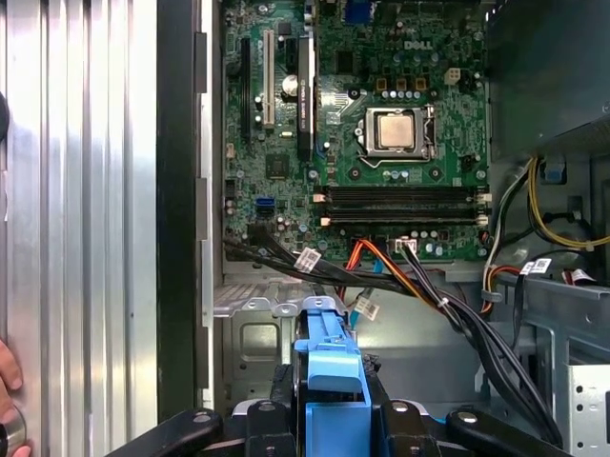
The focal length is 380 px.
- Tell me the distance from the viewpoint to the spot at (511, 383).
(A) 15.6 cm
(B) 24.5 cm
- (B) 24.5 cm
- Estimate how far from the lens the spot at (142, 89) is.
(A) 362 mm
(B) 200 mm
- (A) 362 mm
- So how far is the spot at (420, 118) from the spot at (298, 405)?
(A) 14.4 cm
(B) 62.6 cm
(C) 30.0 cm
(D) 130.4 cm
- (C) 30.0 cm
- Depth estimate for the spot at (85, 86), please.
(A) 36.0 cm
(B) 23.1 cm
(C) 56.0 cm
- (A) 36.0 cm
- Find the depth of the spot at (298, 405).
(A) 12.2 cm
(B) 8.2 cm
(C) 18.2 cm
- (A) 12.2 cm
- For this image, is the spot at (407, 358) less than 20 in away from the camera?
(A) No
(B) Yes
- (B) Yes
